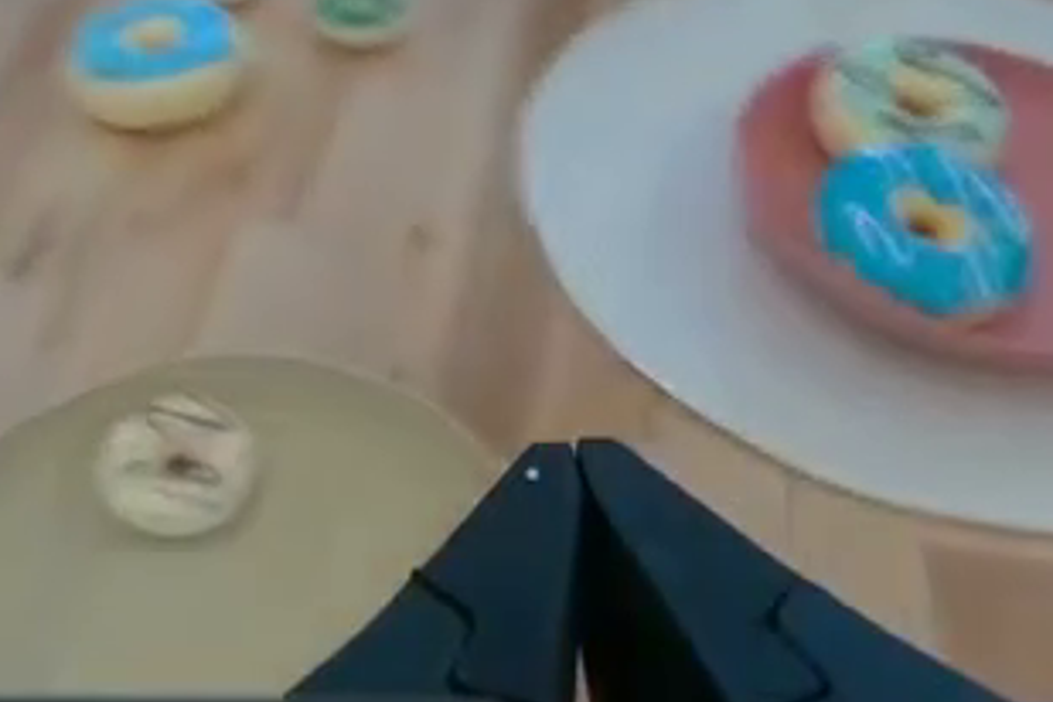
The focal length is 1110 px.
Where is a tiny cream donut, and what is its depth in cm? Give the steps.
Position in the image: (158, 56)
Opposite edges: (69, 63), (240, 63)
Span in the image = 240 - 69 = 171 px
Physical span ≈ 7.6 cm
Depth = focal length · physical span / span in the image = 1110 · 7.6 / 171 = 49.3 cm
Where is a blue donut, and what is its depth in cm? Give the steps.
Position in the image: (925, 219)
Opposite edges: (825, 176), (1026, 277)
Span in the image = √((1026 - 825)² + (277 - 176)²) = 225 px
Physical span ≈ 8.2 cm
Depth = focal length · physical span / span in the image = 1110 · 8.2 / 225 = 40.5 cm
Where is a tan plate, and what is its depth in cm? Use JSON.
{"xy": [39, 601], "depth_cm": 32.7}
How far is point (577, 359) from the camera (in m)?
0.416
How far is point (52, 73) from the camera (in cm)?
53.8
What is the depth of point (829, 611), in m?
0.070
